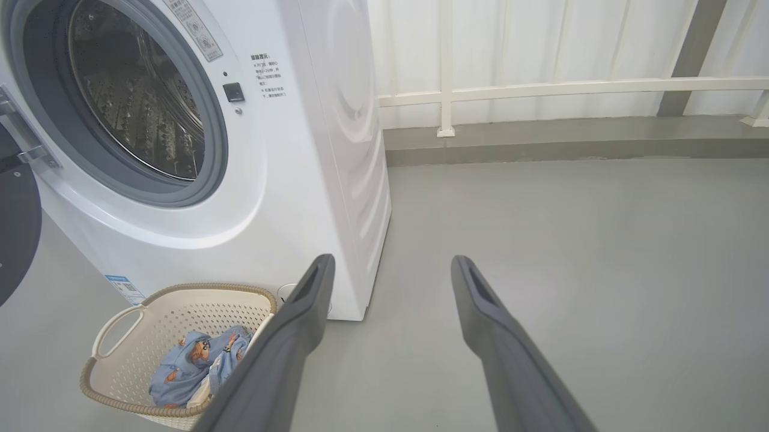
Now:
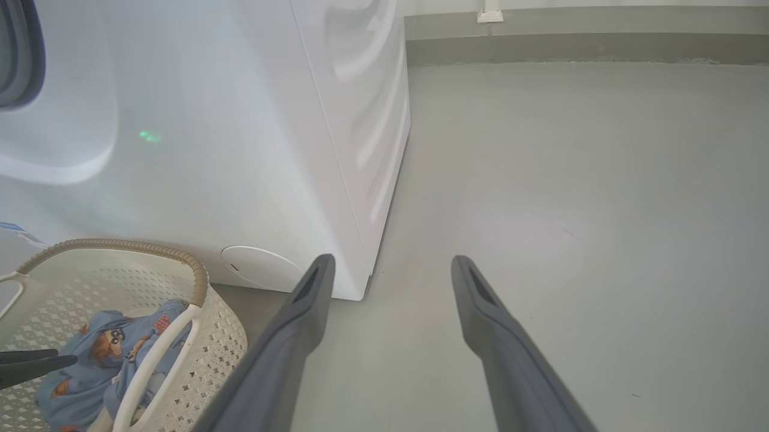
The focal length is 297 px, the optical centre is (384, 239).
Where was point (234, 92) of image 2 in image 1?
[314, 208]
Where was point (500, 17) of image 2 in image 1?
[452, 133]
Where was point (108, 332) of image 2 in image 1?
[200, 342]
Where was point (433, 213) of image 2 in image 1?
[408, 267]
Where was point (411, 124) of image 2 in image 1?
[392, 208]
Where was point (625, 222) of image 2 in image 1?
[530, 268]
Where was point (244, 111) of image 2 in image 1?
[316, 216]
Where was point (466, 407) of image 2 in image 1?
[428, 379]
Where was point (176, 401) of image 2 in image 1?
hidden
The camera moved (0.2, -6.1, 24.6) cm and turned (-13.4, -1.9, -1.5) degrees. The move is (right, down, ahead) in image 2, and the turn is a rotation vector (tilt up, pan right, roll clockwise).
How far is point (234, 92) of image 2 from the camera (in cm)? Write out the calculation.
Same point in image 1: (314, 208)
Lens distortion: small
Corrected for the turn = (314, 208) rotated by (13.4, 1.9, 1.5) degrees = (323, 133)
Disparity in x = 323 - 234 = 89 px
Pixels from centre = 323 - 384 = -61 px
Depth = (focal length × move right - pixels from centre × move ahead) / disparity = (297 × 0.2 - (-61) × 24.6) / 89 = (59.4 - (-1500.6)) / 89 = 1560 / 89 = 17.5 cm
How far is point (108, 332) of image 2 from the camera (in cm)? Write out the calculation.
Same point in image 1: (200, 342)
Lens distortion: too large to triangulate
Depth ≈ 34.4 cm
